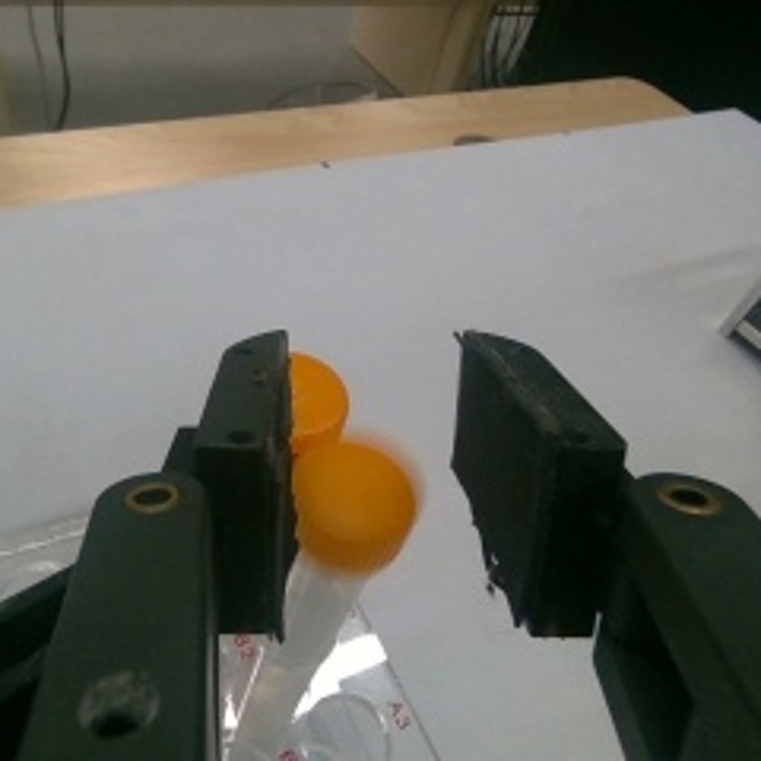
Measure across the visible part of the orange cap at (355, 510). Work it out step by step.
Real size ≈ 1.8 cm
Opposite edges: (347, 441), (364, 573)
Size in the image = sqrt((364 - 347)^2 + (573 - 441)^2) = 133 px
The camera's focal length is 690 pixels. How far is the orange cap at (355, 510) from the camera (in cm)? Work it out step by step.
Depth = focal length * real size / size in the image = 690 * 1.8 / 133 = 9.3 cm
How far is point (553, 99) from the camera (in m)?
0.569
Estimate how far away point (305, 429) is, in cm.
10.1
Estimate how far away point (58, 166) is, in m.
0.400
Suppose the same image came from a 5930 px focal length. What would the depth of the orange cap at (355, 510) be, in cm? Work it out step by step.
Depth = focal length * real size / size in the image = 5930 * 1.8 / 133 = 80.3 cm
